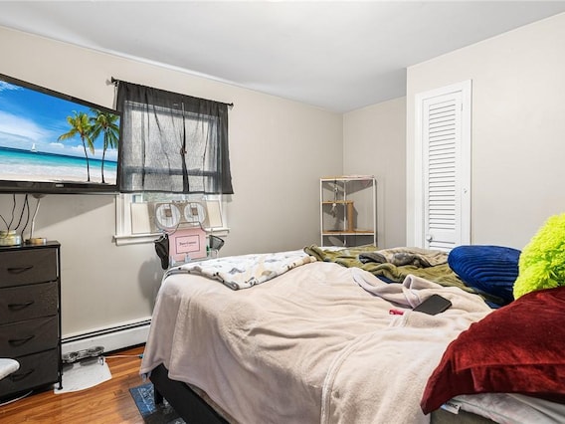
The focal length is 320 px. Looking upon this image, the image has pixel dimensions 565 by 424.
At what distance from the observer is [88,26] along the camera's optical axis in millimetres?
2279

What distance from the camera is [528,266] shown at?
3.01ft

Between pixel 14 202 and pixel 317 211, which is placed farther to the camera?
pixel 317 211

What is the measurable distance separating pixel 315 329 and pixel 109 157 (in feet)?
7.46

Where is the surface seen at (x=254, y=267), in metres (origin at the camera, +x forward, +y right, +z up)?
(1.86, -0.17, -0.32)

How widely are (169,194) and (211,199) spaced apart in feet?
1.50

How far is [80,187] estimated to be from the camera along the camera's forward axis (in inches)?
92.5

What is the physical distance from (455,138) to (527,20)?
36.0 inches

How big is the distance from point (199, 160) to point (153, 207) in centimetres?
65

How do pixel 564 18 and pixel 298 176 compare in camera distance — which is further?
pixel 298 176

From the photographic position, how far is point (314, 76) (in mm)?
3312

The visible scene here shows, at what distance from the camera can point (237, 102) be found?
357 cm

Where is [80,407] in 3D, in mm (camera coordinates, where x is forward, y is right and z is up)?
(1923, -1235, -1191)

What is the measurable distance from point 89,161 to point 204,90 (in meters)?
1.42

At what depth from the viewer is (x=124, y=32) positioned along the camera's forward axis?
2.38 metres

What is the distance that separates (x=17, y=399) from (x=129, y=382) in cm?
66

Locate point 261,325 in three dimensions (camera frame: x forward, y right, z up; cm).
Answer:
(113, -8, -40)

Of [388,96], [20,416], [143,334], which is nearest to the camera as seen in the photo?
[20,416]

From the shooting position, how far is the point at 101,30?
7.67 feet

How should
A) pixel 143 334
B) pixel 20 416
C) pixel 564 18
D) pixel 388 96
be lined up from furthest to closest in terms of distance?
1. pixel 388 96
2. pixel 143 334
3. pixel 564 18
4. pixel 20 416

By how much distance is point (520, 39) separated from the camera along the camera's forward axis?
8.12 feet

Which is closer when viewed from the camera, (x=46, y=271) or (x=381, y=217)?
(x=46, y=271)

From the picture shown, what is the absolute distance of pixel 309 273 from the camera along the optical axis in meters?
1.79
